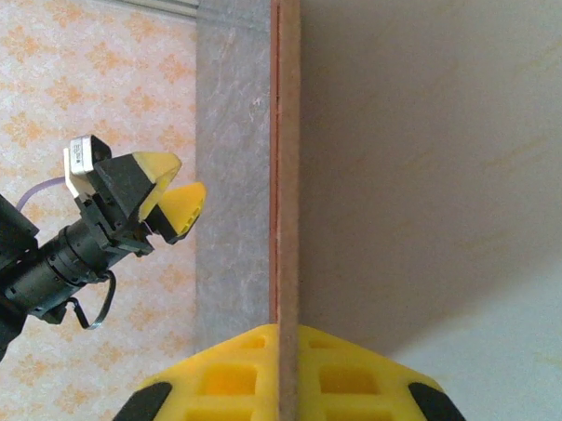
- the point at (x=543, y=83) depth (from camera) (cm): 15.2
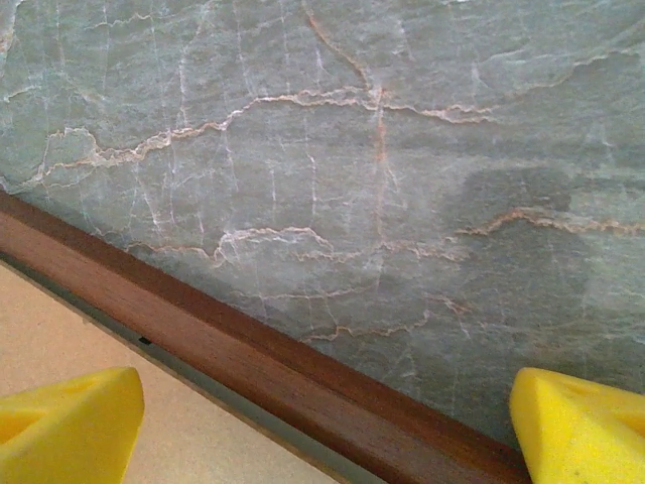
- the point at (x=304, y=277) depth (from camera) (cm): 11.7
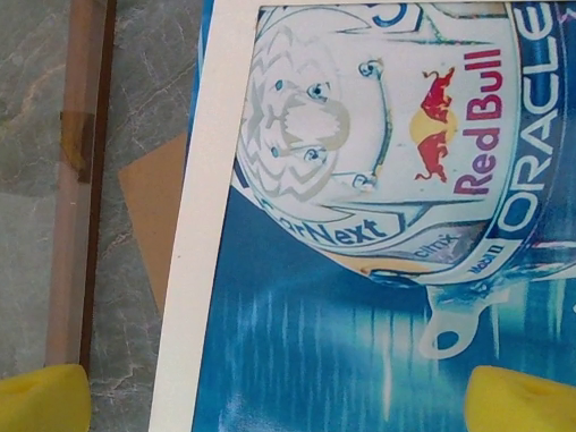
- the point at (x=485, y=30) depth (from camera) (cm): 15.7
